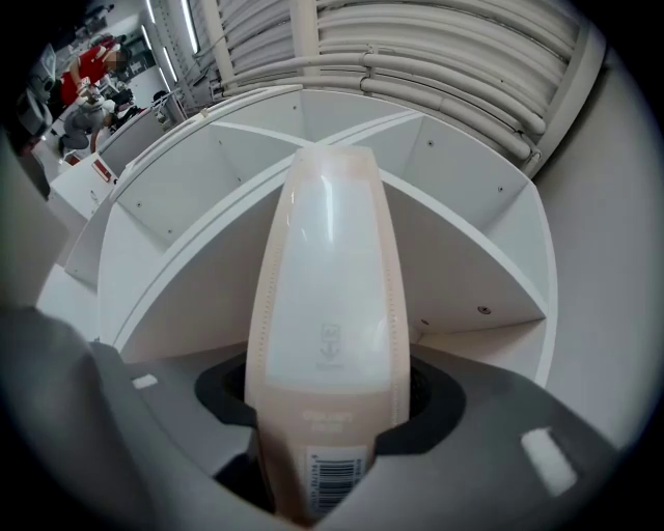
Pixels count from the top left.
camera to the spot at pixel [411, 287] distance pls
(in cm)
about 19.7 cm
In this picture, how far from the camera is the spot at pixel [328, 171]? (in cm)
about 9.4 cm
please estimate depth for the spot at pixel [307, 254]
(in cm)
about 7.0 cm
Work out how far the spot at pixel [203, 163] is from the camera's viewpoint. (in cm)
about 31.8 cm
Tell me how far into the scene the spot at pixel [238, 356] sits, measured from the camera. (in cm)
about 6.0 cm
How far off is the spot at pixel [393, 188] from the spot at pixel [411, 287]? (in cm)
about 13.7 cm
